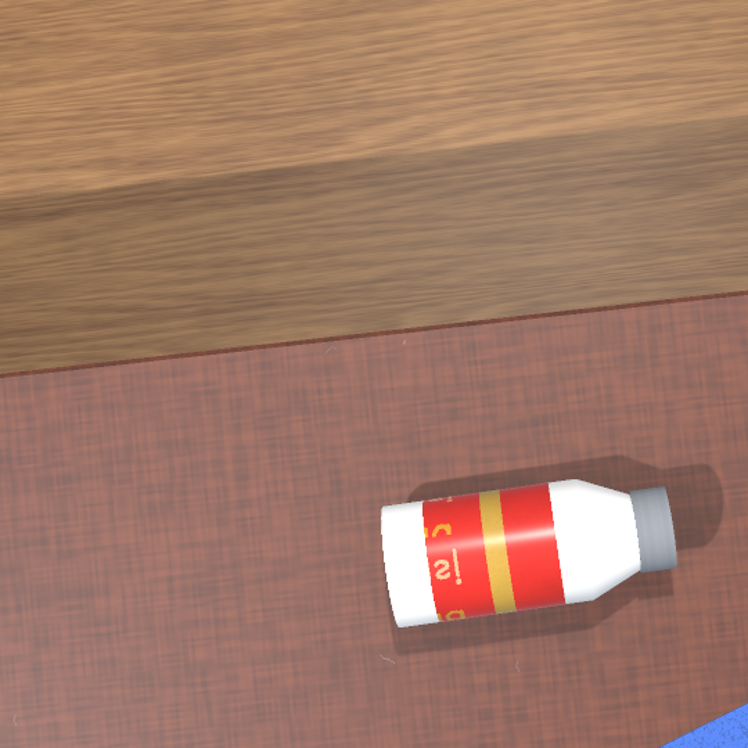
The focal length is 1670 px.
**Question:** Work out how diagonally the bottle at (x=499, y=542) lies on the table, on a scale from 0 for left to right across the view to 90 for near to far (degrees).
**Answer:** 8 deg

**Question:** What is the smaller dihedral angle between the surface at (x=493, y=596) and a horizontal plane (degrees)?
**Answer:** 43 deg

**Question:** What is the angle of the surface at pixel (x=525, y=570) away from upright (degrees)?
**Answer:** 71 deg

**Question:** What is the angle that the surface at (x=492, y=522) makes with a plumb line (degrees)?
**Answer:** 61 deg

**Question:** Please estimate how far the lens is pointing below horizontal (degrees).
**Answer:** 83 deg

